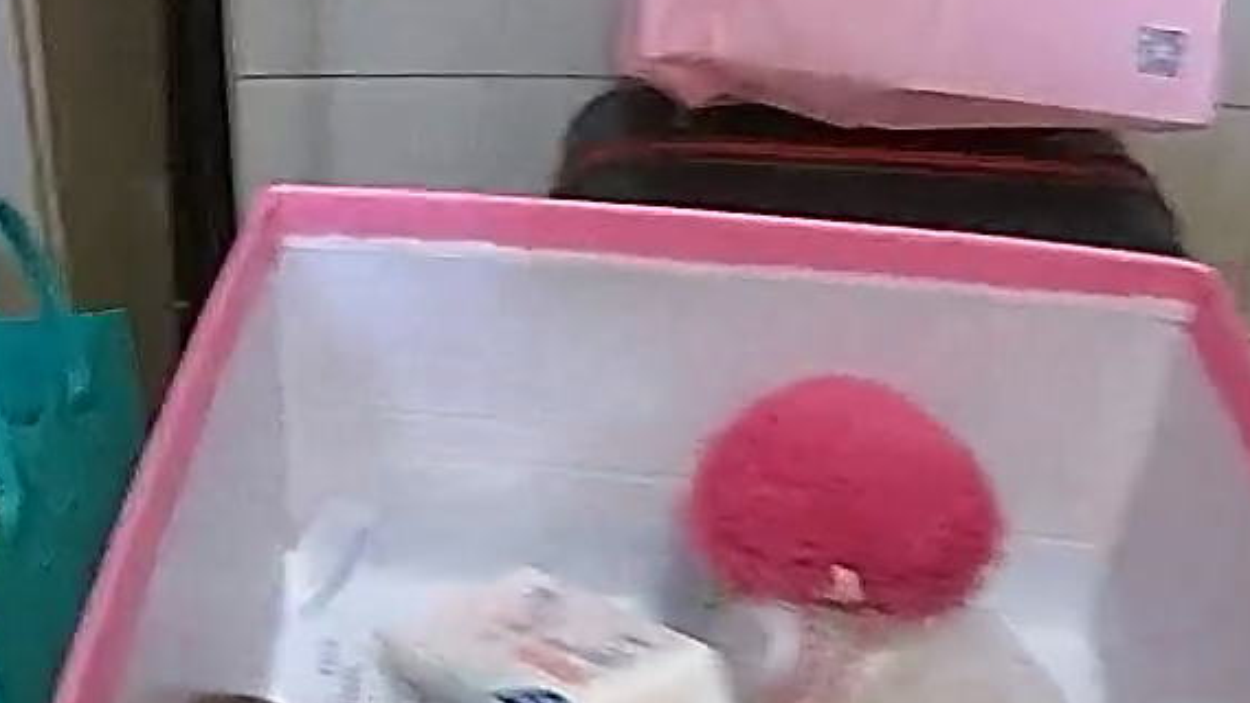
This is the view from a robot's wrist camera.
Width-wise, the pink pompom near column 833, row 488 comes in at 2.5 inches.
